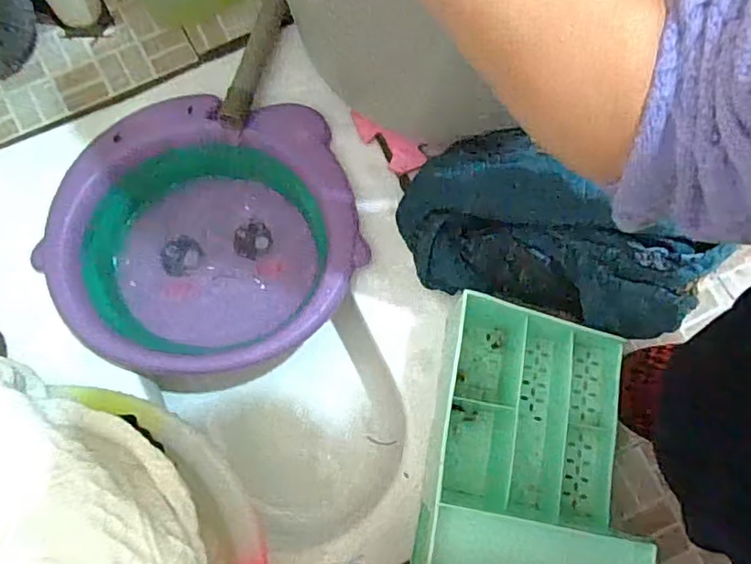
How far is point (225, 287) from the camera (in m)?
0.540
